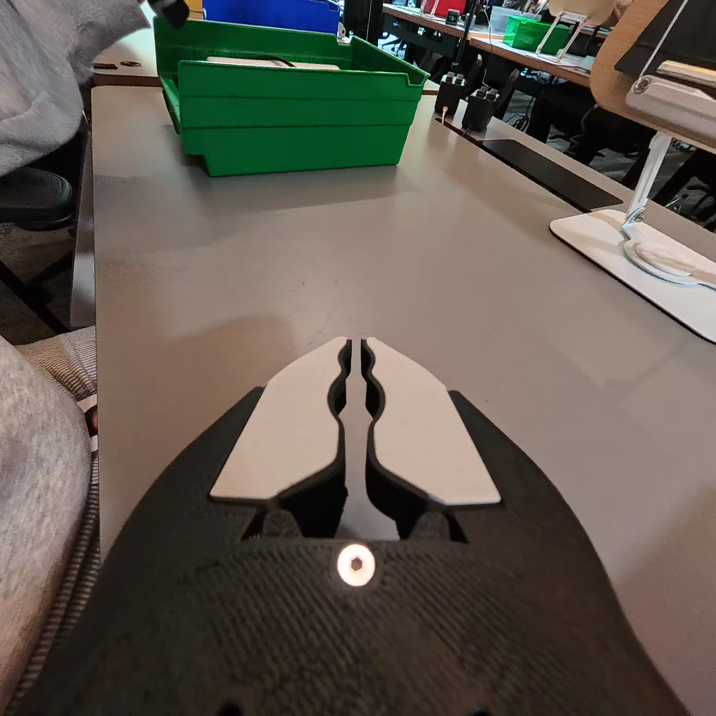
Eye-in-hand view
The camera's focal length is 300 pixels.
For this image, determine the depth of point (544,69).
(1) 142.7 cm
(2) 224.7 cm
(1) 142.7 cm
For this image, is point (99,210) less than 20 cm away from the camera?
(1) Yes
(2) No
(2) No
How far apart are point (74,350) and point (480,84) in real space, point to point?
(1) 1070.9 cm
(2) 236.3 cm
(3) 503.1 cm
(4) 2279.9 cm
(2) 236.3 cm
